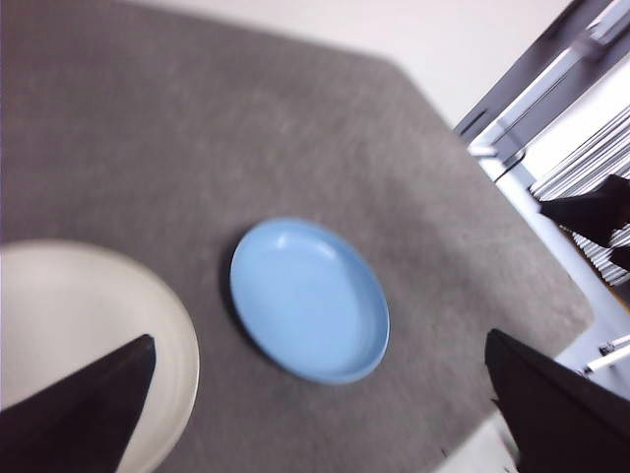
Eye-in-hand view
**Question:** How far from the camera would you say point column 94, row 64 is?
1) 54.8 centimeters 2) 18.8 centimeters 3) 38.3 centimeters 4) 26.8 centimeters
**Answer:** 1)

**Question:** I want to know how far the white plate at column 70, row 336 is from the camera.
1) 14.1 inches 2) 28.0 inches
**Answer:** 1)

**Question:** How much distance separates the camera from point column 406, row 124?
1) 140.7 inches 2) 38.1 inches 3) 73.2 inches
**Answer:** 2)

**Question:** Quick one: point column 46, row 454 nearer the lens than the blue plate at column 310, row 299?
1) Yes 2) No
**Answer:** 1)

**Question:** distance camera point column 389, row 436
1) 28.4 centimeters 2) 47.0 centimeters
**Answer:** 2)

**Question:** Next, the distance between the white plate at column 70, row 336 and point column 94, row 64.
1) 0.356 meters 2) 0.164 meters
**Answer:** 1)

